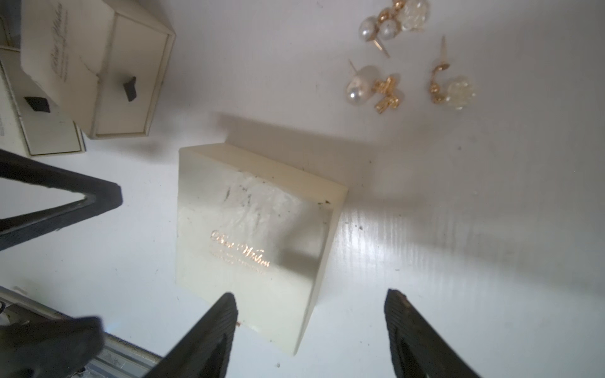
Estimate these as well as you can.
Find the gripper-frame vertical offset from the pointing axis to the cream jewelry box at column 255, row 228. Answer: up 2.1 cm
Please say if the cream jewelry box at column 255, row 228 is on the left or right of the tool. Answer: left
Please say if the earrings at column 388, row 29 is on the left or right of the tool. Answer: right
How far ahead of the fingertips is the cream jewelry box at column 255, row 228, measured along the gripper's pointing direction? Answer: 2.6 cm
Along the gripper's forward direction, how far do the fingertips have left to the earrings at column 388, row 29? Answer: 5.8 cm
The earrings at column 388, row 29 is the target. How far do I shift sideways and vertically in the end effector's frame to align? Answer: right 3.9 cm, up 10.5 cm
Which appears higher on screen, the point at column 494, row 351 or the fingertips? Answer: the fingertips
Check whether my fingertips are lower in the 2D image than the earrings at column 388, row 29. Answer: yes
